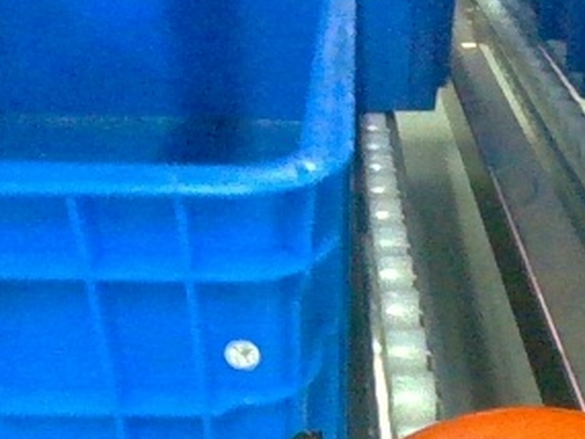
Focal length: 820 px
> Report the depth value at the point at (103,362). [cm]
24.0 centimetres
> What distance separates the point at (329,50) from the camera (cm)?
30.5 centimetres
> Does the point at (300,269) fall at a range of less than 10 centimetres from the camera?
no
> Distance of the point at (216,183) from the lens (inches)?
8.2 inches
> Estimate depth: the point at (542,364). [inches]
15.9 inches
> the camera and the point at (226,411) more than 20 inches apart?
no
